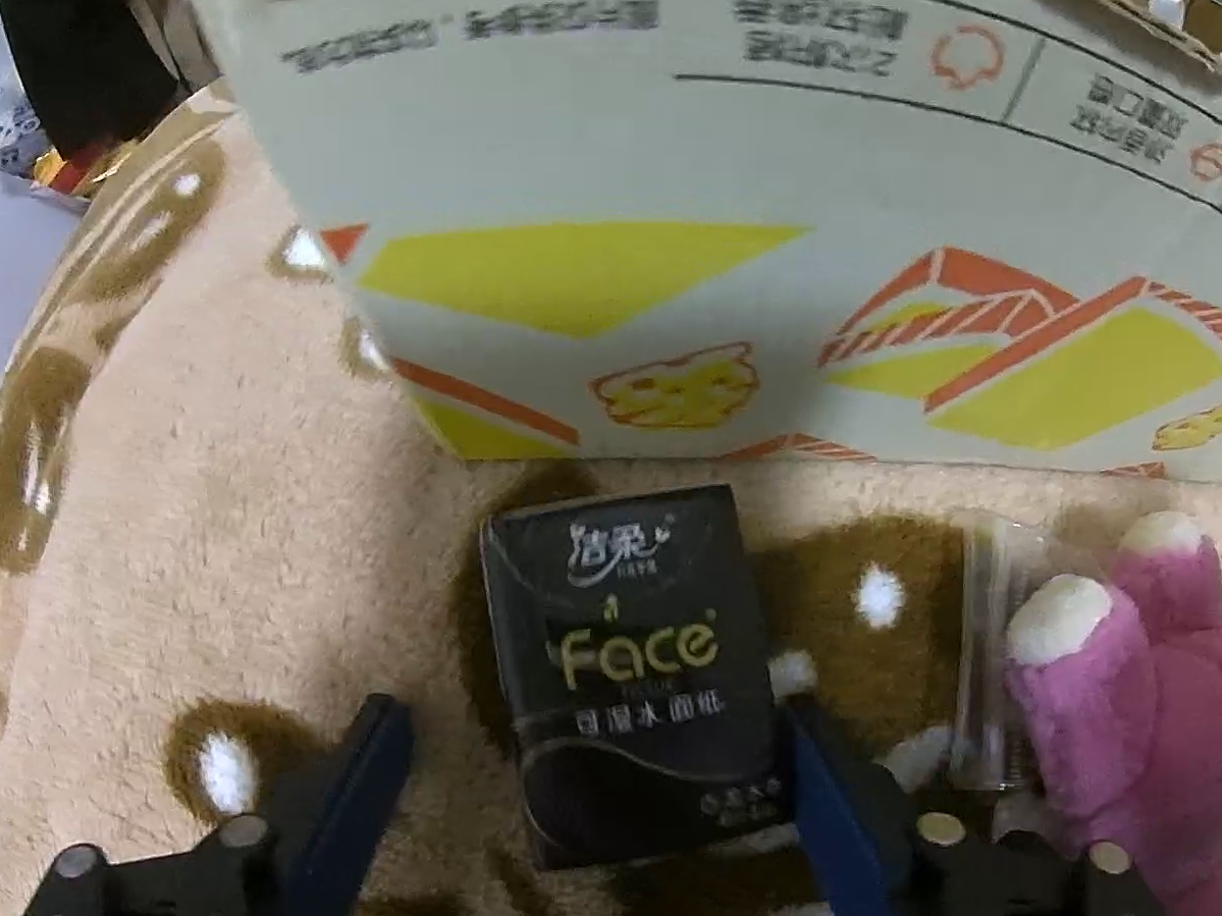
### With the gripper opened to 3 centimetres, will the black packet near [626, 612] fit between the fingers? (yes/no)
No

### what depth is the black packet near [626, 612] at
10.3 centimetres

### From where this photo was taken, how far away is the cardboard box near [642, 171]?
6.0 centimetres

